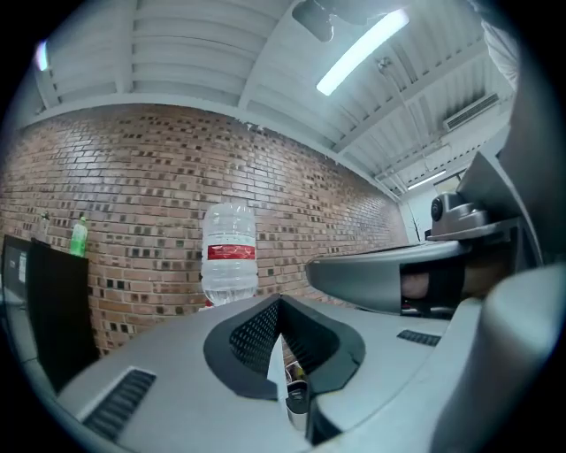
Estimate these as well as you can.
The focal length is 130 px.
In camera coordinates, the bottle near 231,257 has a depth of 48.4 cm.
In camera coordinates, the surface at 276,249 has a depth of 95.6 cm.
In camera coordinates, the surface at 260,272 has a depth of 82.7 cm.
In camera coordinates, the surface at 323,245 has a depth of 122.6 cm.
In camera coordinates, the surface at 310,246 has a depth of 114.1 cm.
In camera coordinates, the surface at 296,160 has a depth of 163.1 cm.
